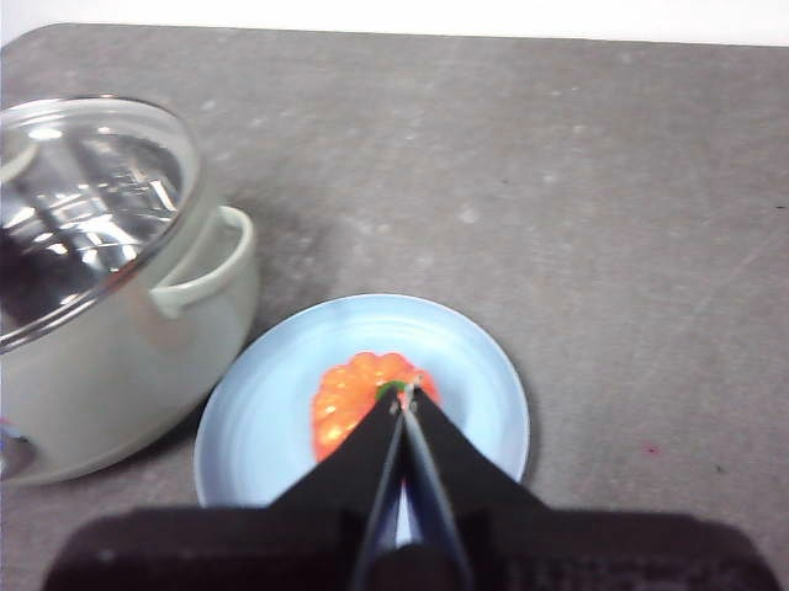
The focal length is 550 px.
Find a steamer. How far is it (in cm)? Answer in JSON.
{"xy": [111, 308], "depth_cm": 27.9}
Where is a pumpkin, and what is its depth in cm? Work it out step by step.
Location: (351, 406)
Opposite edges: (311, 421), (417, 367)
Apparent span = sqrt((417 - 311)**2 + (421 - 367)**2) = 119 px
True span ~ 6.8 cm
Distance from the camera = focal length * true span / apparent span = 550 * 6.8 / 119 = 31.4 cm
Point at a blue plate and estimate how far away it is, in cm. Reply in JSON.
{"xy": [271, 425], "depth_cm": 36.7}
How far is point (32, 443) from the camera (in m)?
0.293
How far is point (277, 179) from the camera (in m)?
0.550
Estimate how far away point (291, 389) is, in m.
0.384
